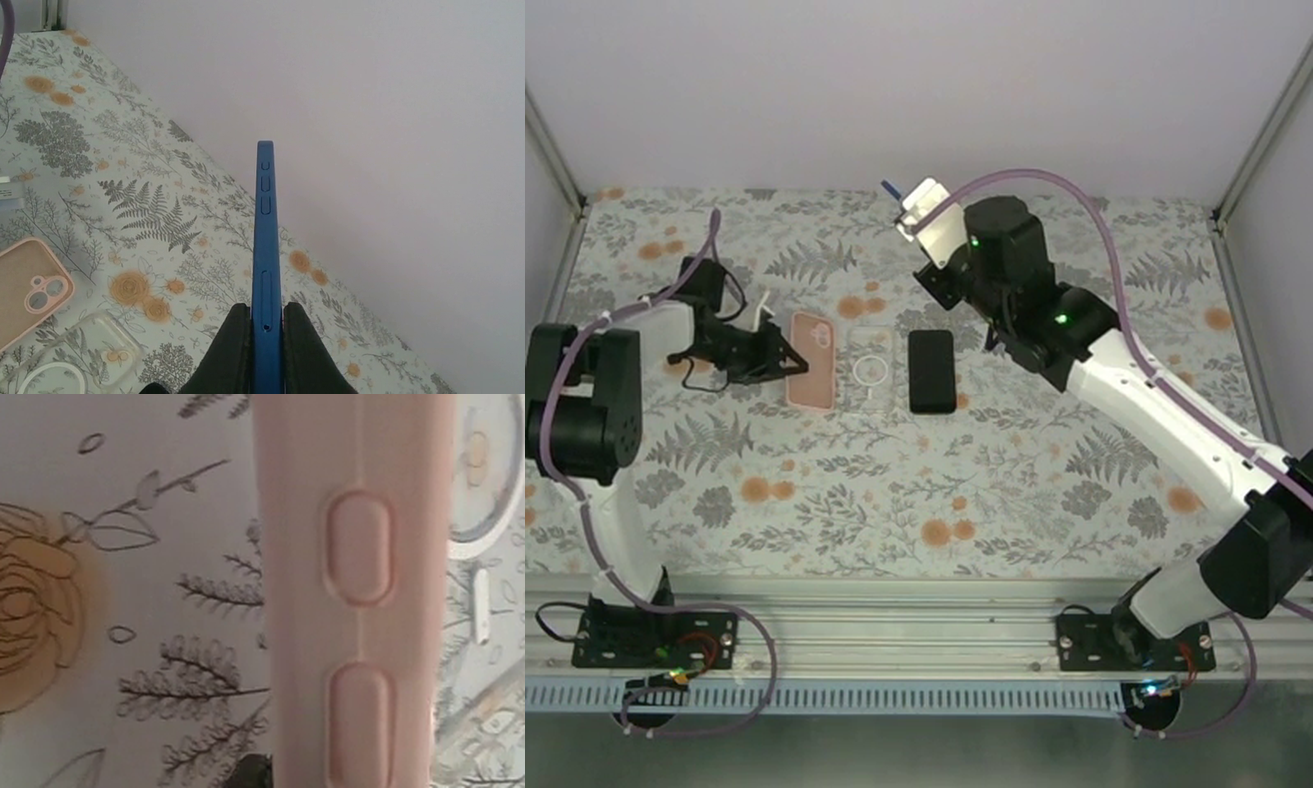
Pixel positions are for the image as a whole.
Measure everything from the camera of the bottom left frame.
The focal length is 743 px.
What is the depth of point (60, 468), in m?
0.105
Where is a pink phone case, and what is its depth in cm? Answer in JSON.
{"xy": [356, 427], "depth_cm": 4.4}
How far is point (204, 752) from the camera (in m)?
0.131
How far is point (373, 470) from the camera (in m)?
0.045
